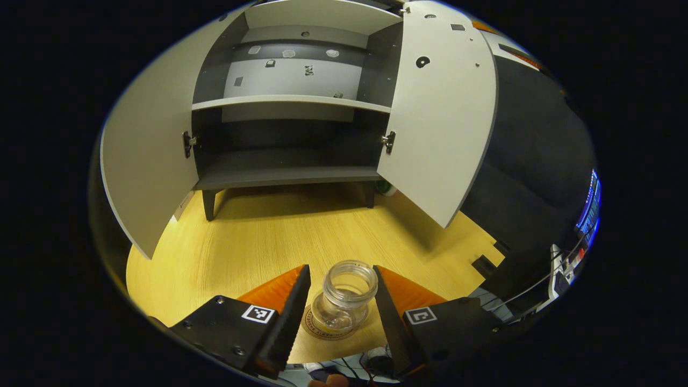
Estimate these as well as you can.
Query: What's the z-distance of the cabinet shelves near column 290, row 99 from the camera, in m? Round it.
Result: 0.27 m
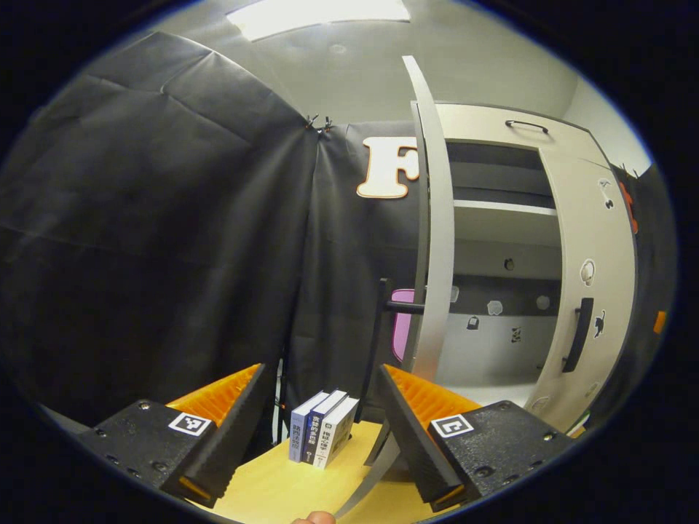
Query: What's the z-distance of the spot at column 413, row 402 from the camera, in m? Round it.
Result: 0.09 m
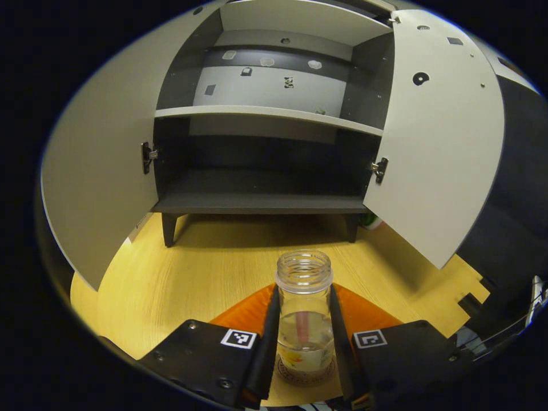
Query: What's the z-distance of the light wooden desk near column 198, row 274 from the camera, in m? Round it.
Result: 0.30 m
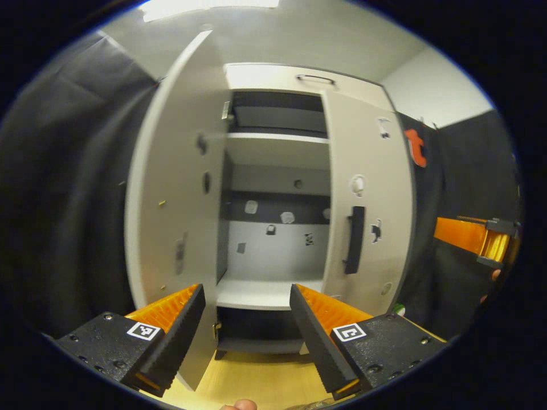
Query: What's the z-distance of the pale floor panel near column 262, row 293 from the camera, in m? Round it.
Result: 0.43 m
